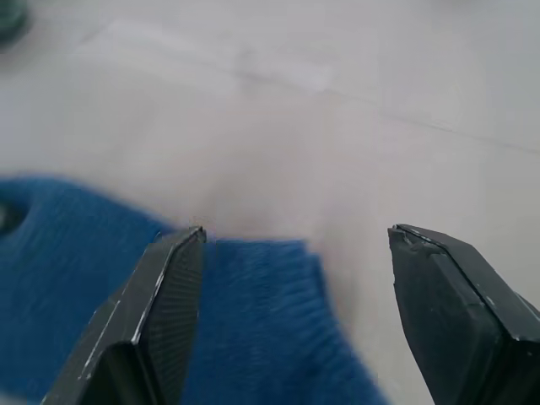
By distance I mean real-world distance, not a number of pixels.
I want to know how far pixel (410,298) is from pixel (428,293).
1.0 centimeters or so.
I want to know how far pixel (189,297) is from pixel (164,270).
1.4 centimeters or so.
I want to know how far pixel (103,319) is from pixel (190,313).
2.2 centimeters or so.
